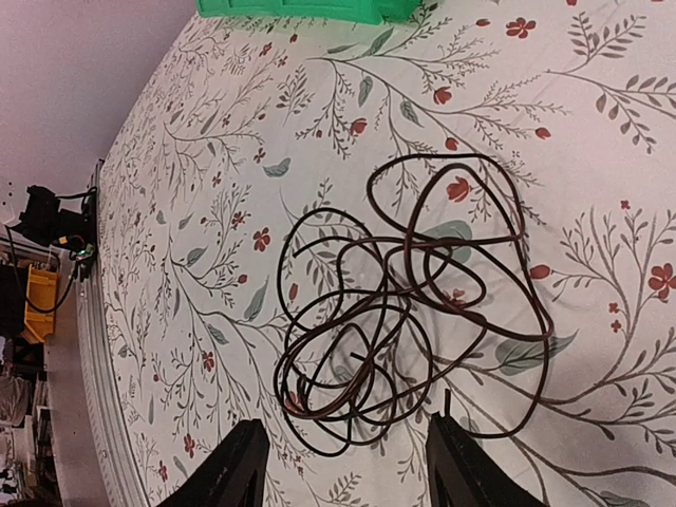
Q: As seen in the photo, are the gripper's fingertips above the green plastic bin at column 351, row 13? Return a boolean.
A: False.
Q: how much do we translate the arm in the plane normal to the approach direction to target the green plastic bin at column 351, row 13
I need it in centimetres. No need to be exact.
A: Adjust 1 centimeter to the right and 14 centimeters up.
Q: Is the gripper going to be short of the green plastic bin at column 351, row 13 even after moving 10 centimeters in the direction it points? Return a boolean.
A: true
